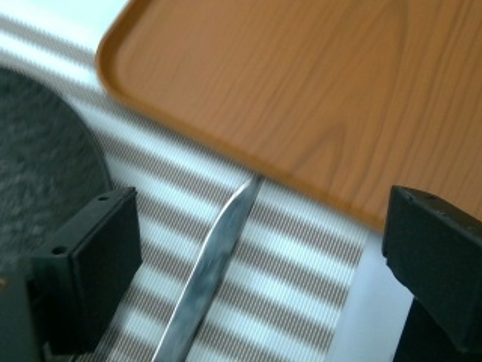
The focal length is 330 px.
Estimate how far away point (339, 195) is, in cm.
18.1
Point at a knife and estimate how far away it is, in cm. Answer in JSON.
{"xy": [208, 267], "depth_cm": 17.4}
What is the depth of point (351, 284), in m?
0.172
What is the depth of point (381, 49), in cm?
20.5
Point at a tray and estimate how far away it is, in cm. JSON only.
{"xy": [339, 91], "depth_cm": 19.8}
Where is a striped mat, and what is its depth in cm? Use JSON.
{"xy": [271, 249], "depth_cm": 17.9}
